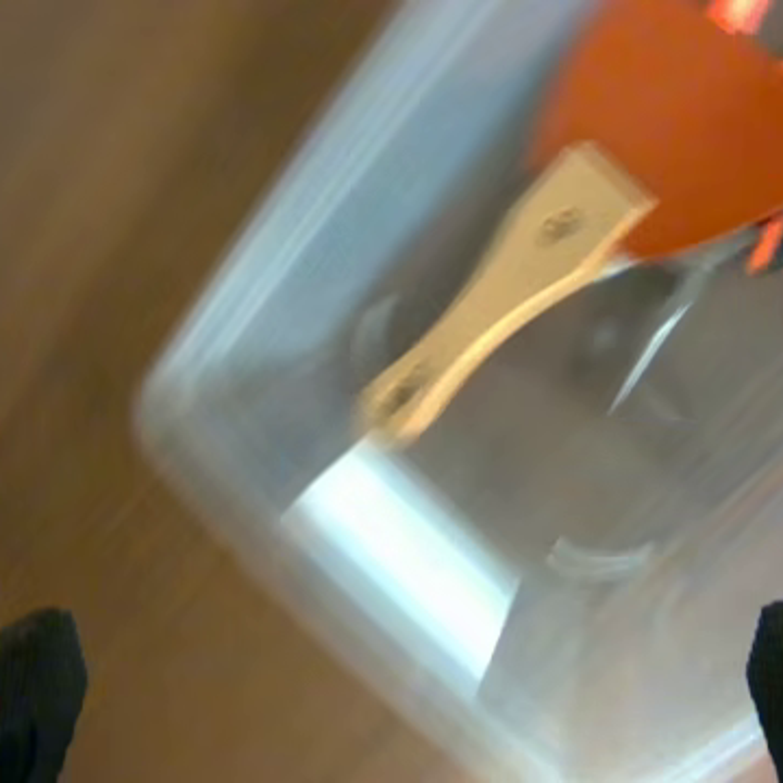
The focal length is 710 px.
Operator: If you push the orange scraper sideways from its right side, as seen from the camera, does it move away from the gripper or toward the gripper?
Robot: toward the gripper
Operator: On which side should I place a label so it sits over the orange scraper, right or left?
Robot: right
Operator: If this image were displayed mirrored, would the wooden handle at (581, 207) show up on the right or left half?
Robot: left
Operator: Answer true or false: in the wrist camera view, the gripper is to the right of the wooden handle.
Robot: false
